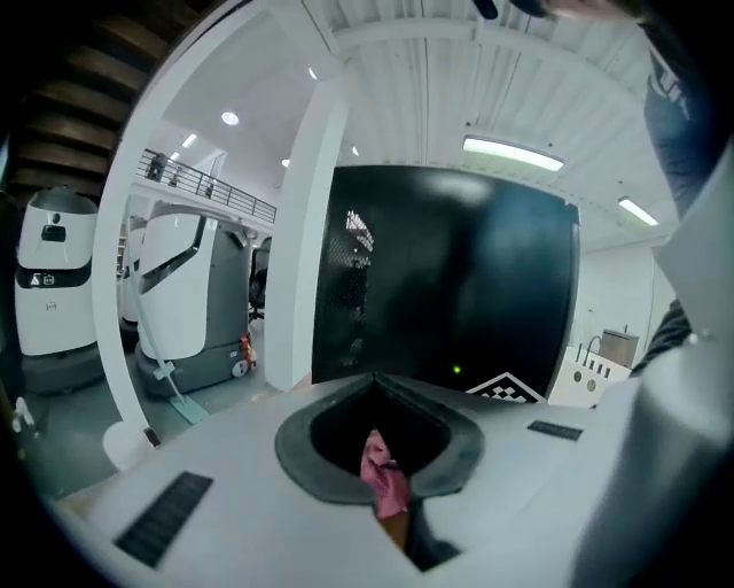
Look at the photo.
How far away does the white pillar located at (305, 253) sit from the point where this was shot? 97.5 centimeters.
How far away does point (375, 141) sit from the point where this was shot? 185.8 centimeters.
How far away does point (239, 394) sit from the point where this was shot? 81.2 centimeters.
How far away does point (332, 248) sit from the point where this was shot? 23.0 centimeters.
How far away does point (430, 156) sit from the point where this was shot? 207.9 centimeters.
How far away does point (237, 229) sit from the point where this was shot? 92.7 centimeters.
